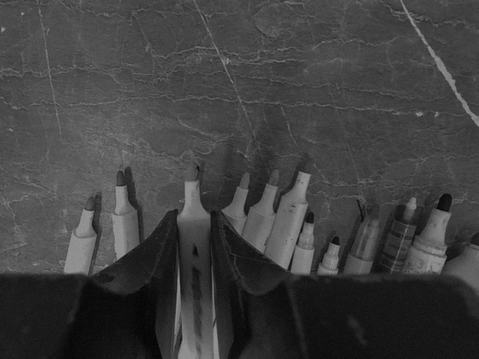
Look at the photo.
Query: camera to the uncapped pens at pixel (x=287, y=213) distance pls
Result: 15.4 centimetres
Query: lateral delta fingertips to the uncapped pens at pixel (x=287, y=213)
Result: right: 4.4 centimetres
